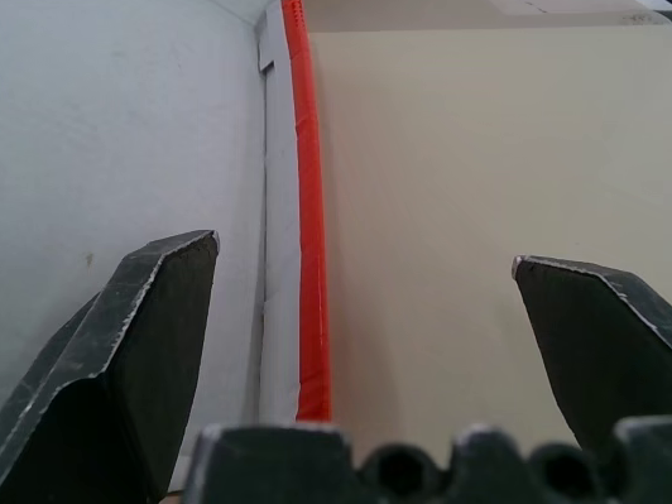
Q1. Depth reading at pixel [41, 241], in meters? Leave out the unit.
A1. 0.098

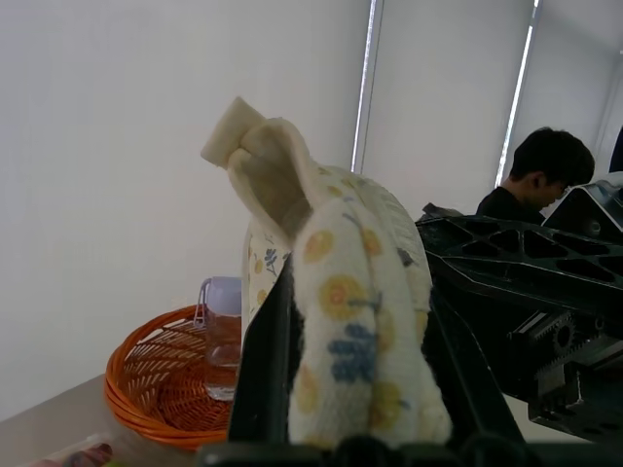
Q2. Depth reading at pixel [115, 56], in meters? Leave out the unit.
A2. 0.598

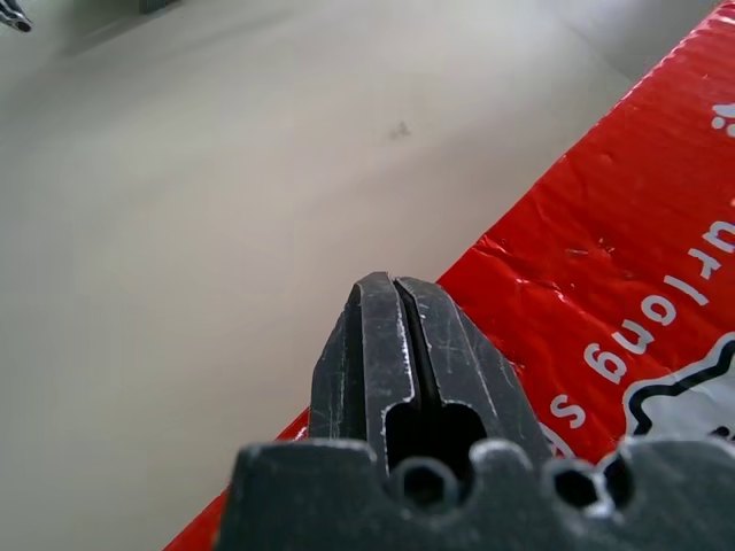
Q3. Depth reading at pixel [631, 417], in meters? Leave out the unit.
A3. 0.095

